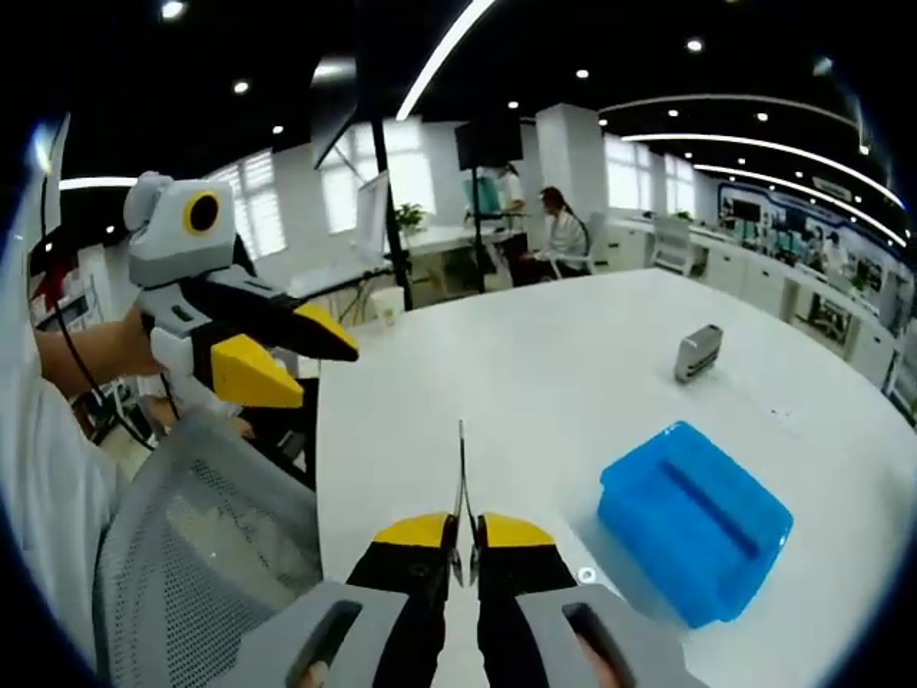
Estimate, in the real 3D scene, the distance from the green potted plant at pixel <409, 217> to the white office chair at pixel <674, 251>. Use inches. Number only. 105.4
